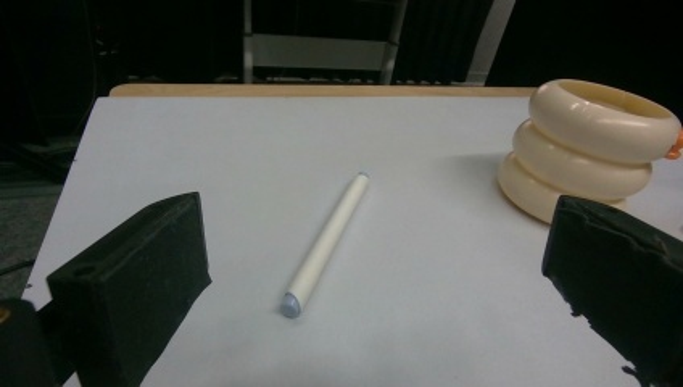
What is the Euclidean distance between the white pen located at (327, 242) and the cup located at (588, 149)? Say it as you would aloud.
twenty centimetres
What's the distance to the cup located at (588, 149) from the camera position? Say it as you would aloud.
twenty-five centimetres
Tell which is farther away: the white pen located at (327, 242) or the point at (57, 310).
the white pen located at (327, 242)
